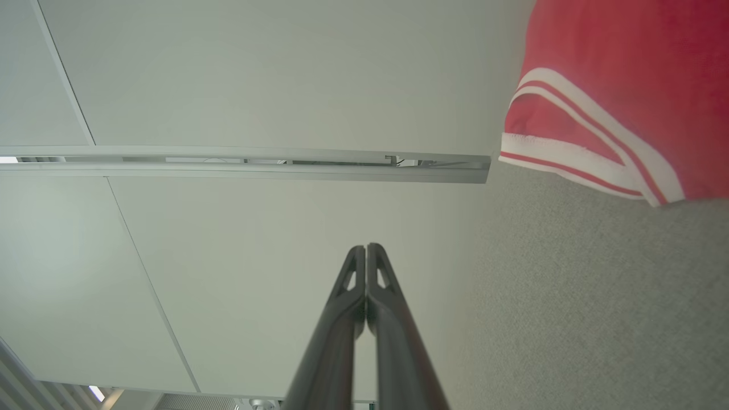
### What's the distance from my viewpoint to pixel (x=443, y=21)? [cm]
Approx. 55.3 centimeters

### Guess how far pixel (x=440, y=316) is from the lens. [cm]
Approx. 90.6 centimeters

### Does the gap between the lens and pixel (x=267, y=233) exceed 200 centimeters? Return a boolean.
False

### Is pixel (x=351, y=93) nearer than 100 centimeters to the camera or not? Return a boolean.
True

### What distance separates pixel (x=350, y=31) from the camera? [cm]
Approx. 57.0 centimeters

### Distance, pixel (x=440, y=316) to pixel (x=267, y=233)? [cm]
Approx. 60.3 centimeters

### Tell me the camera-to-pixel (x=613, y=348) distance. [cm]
Approx. 17.4 centimeters

